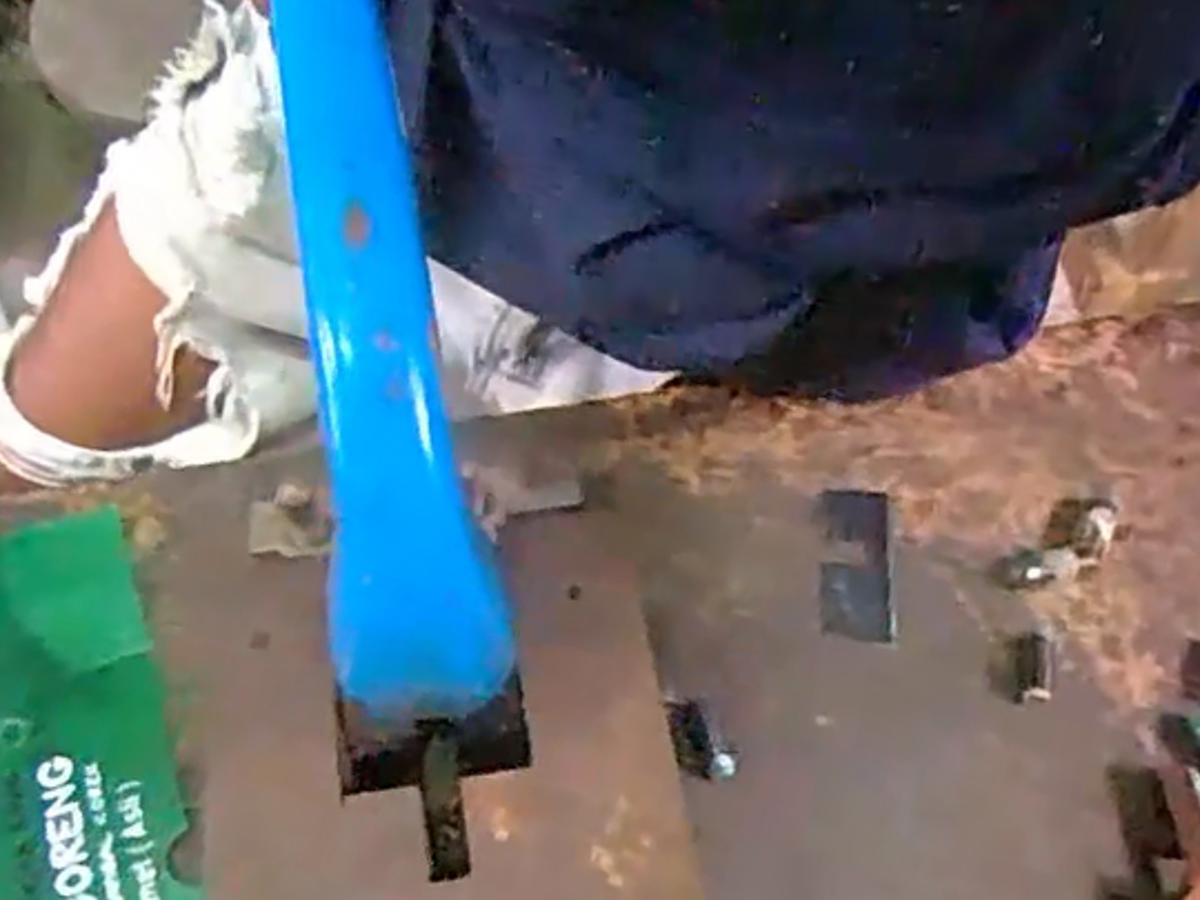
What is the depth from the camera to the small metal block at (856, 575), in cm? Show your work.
Opposite edges: (853, 489), (858, 642)
Physical size parallel to the image plane ≈ 5.5 cm
Size in the image = √((858 − 853)² + (642 − 489)²) = 153 px
Focal length ≈ 1300 px
Depth = focal length × physical size ÷ size in the image = 1300 × 5.5 ÷ 153 = 46.7 cm
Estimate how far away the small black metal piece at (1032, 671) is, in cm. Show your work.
Opposite edges: (1032, 631), (1034, 702)
Physical size parallel to the image plane ≈ 2.4 cm
Size in the image = √((1034 − 1032)² + (702 − 631)²) = 71 px
Depth = focal length × physical size ÷ size in the image = 1300 × 2.4 ÷ 71 = 43.9 cm
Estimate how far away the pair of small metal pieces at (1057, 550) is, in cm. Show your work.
Opposite edges: (1013, 592), (1110, 499)
Physical size parallel to the image plane ≈ 4.7 cm
Size in the image = √((1110 − 1013)² + (592 − 499)²) = 134 px
Depth = focal length × physical size ÷ size in the image = 1300 × 4.7 ÷ 134 = 45.6 cm
